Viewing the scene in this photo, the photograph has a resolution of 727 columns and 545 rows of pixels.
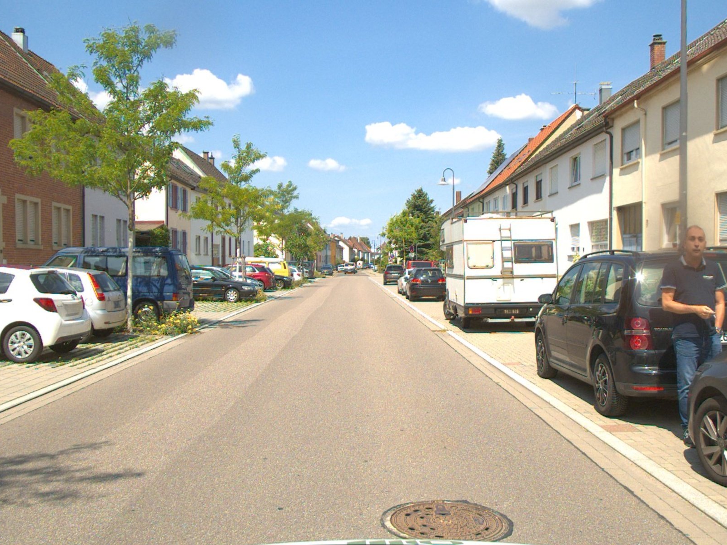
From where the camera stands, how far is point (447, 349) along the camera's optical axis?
13956mm

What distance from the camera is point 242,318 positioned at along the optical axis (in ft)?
73.5

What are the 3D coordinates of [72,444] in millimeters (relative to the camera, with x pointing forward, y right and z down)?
(6555, -2599, 1464)

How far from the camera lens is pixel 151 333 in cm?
1694

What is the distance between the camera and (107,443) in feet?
21.4

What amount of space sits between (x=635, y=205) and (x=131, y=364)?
19.5 meters

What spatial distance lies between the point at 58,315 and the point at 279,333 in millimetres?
6019

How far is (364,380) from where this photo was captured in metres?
10.0

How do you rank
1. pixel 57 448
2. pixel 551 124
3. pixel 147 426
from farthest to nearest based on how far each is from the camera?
pixel 551 124, pixel 147 426, pixel 57 448

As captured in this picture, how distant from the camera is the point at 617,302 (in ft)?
24.5

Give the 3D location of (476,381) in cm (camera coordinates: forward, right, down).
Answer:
(1005, 155, 142)

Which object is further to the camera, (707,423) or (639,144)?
(639,144)

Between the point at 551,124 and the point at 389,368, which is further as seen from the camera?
the point at 551,124

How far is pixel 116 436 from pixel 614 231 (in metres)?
23.5

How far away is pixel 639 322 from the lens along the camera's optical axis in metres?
7.13

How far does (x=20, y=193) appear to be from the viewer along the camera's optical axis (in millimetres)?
26184

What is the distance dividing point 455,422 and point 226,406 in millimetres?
2570

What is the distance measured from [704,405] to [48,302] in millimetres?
10038

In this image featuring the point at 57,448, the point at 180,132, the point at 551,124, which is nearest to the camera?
the point at 57,448

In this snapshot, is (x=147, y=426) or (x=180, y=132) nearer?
(x=147, y=426)

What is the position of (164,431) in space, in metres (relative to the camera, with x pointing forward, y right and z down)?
(6.96, -1.89, 1.44)

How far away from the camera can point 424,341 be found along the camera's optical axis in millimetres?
15260

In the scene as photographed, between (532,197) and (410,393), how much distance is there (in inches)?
1318
